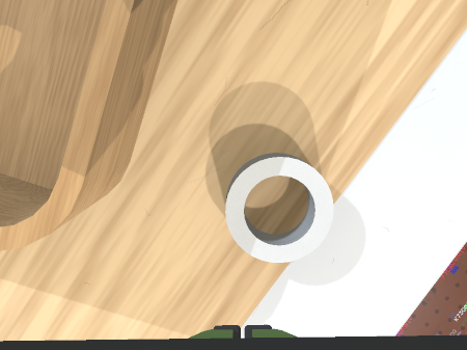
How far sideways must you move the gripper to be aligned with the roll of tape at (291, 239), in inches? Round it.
right: 1
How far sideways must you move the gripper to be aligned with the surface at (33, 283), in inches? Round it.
left: 4
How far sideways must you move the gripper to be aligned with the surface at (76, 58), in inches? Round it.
left: 3
